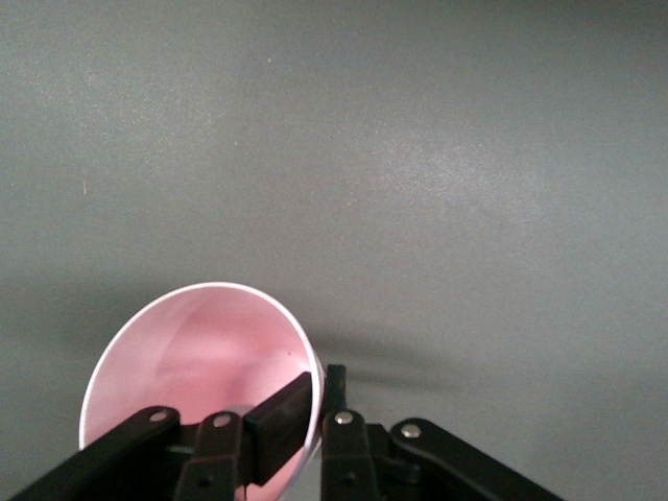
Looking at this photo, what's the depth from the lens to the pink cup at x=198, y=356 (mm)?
approximately 195 millimeters
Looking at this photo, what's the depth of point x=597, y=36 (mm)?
approximately 221 millimeters
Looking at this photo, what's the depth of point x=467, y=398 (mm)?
approximately 224 millimeters
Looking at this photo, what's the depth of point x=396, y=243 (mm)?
approximately 219 millimeters
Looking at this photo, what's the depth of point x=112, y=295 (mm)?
approximately 213 millimeters
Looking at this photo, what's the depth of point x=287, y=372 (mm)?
approximately 215 millimeters
